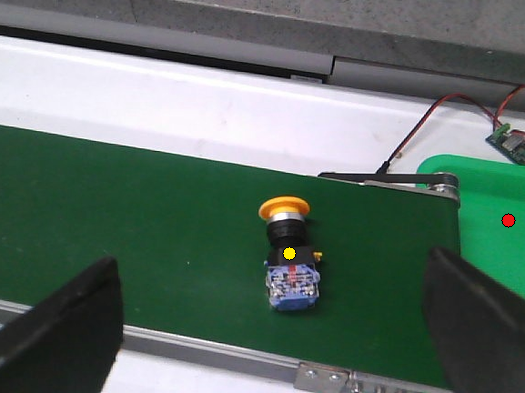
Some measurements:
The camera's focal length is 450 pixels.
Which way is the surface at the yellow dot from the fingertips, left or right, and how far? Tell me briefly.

Best guess: 10 millimeters to the right.

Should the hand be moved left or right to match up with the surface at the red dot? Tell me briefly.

Confirmed: right.

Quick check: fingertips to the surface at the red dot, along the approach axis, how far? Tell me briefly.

292 millimeters.

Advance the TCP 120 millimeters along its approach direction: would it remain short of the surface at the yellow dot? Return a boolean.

True

